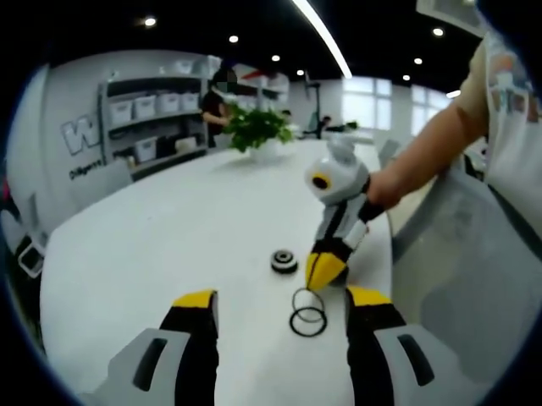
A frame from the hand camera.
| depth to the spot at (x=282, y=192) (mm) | 548 |
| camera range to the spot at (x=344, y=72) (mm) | 3568 |
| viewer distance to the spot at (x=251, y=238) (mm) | 347 |
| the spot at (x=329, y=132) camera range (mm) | 3454 |
